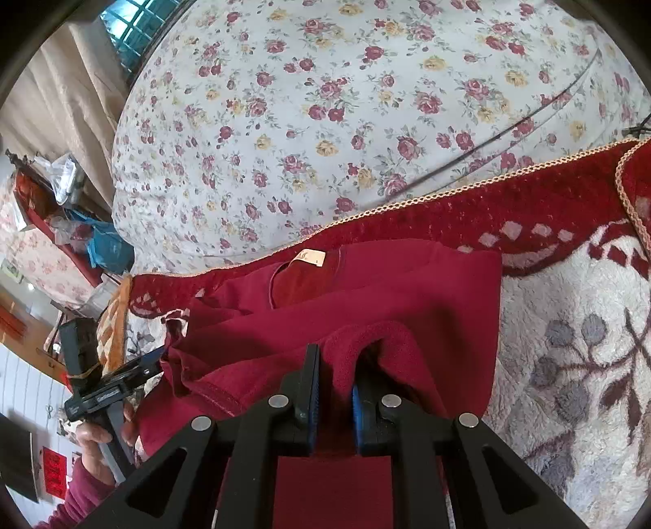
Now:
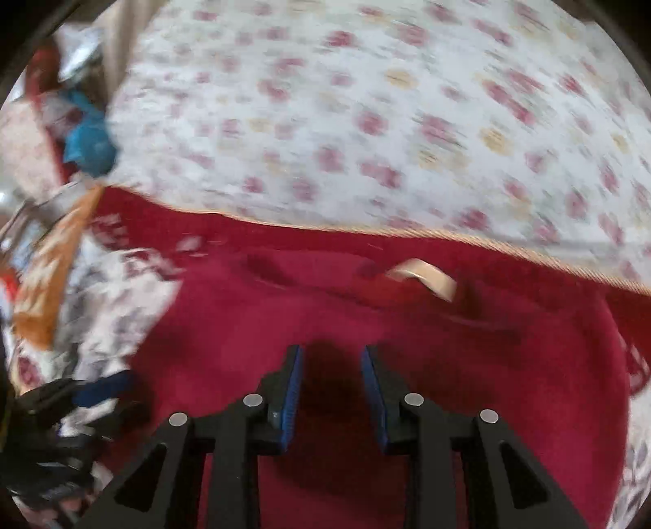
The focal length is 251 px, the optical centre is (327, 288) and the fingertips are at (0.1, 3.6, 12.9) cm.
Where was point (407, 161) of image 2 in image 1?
[288, 192]
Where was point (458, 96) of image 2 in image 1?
[294, 133]
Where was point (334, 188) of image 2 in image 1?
[262, 227]
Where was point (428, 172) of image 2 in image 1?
[303, 192]
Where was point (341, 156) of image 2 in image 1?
[256, 206]
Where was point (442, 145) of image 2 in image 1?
[300, 171]
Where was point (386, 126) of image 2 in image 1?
[267, 177]
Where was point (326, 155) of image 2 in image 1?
[250, 209]
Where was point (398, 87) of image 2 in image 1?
[263, 149]
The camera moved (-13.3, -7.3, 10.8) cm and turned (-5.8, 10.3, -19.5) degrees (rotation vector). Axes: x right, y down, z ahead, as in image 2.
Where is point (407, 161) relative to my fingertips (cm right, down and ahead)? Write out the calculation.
Same point in image 1: (288, 192)
Lens distortion: too large to triangulate
Depth by eye ≈ 20.5 cm
Right of the camera ≈ 7.4 cm
Down from the camera ≈ -11.9 cm
Offset = (right, down, depth) - fingertips = (7.4, -11.9, 20.5) - (0.1, 3.6, 12.9) = (7.3, -15.5, 7.6) cm
Would closing now pinch that exact spot? no
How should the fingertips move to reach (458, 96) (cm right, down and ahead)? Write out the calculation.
Same point in image 1: (294, 133)
Lens distortion: too large to triangulate
Depth by eye ≈ 15.4 cm
Right of the camera ≈ 11.8 cm
Down from the camera ≈ -17.4 cm
Offset = (right, down, depth) - fingertips = (11.8, -17.4, 15.4) - (0.1, 3.6, 12.9) = (11.7, -21.0, 2.5) cm
Would closing now pinch that exact spot? no
